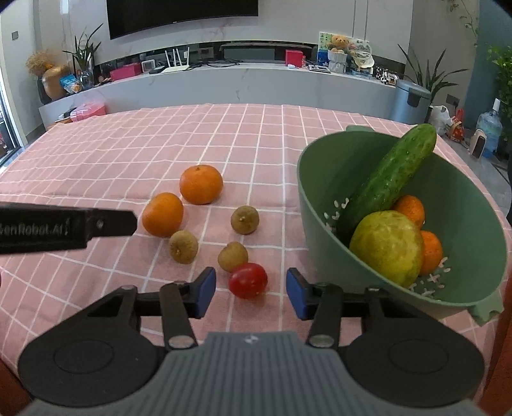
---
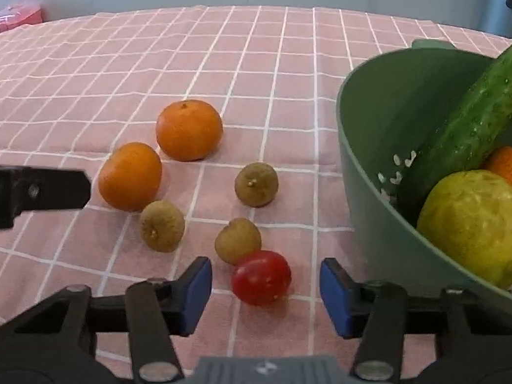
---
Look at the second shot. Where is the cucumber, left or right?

Right

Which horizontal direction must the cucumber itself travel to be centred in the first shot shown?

Left

